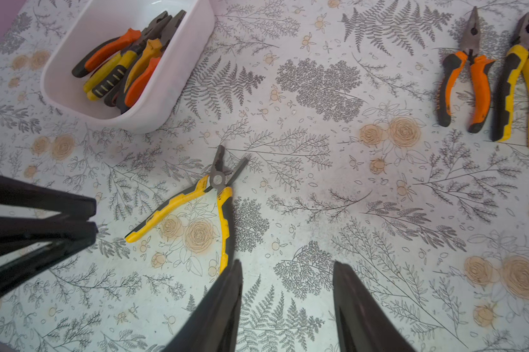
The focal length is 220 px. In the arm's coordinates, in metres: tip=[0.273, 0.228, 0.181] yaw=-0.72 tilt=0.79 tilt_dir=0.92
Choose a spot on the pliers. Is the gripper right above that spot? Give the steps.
Pliers: pixel (453, 62)
Spot straight below the gripper: (296, 252)
Offset right in the image ≈ 0.201 m
Offset up in the image ≈ 0.212 m
Image right, in the arm's axes = (cos(yaw), sin(yaw)) = (cos(-0.72), sin(-0.72)) = (0.752, -0.659)
Image up, in the arm's axes = (-sin(yaw), cos(yaw)) = (0.659, 0.752)
Move = offset right × image right + offset up × image up = 0.201 × (0.752, -0.659) + 0.212 × (0.659, 0.752) = (0.291, 0.027) m
Target = tip + move = (0.273, 0.228) + (0.291, 0.027) = (0.564, 0.255) m
Length of the move = √(0.291² + 0.027²) = 0.292 m
Lined up (within 0.02 m)? 0.292 ≥ 0.02, so no
